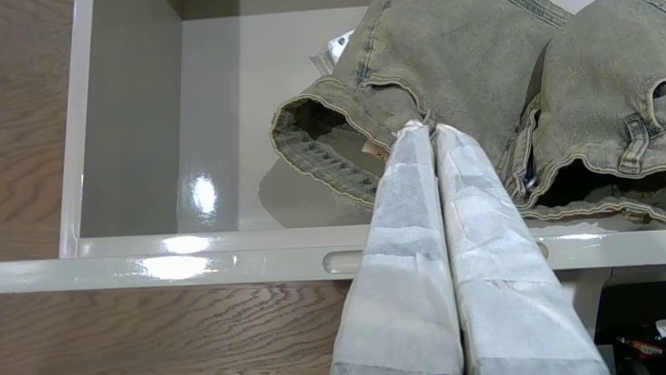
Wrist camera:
[request] Work out how far point (234,104) is from the camera's viewpoint.
a) 54.7 centimetres
b) 106.5 centimetres
[reply] a
[request] Determine whether point (360,157) or point (116,361) is closer to the camera.
a) point (116,361)
b) point (360,157)
[reply] b
[request] Point (216,28) and point (595,161): which is further from the camera?
a) point (216,28)
b) point (595,161)
[reply] a
[request] What distance is point (259,31) from the camera at?
a) 55.6 centimetres
b) 31.0 centimetres
c) 17.2 centimetres
d) 9.6 centimetres
[reply] a
[request] How far from the camera would you say point (288,58) is?
a) 113.1 centimetres
b) 54.6 centimetres
[reply] b
